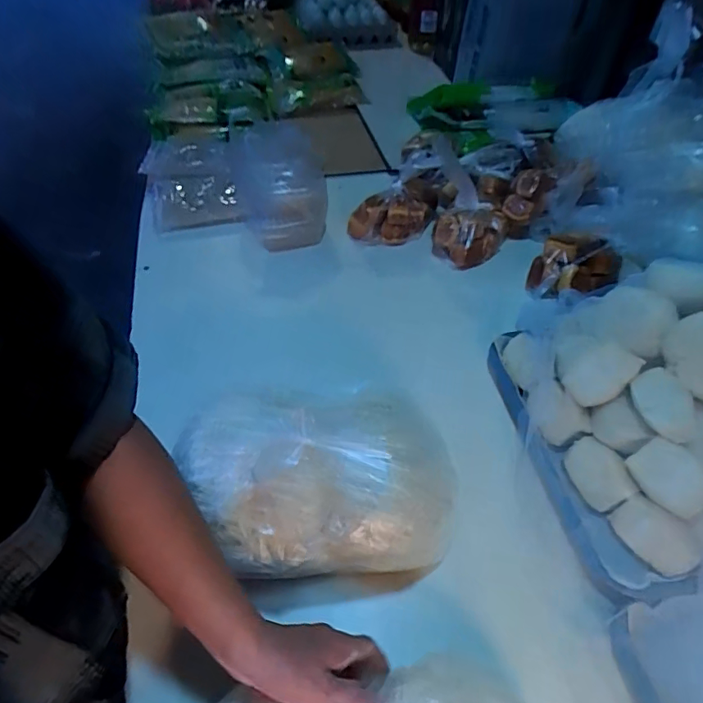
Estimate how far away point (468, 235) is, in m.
0.883
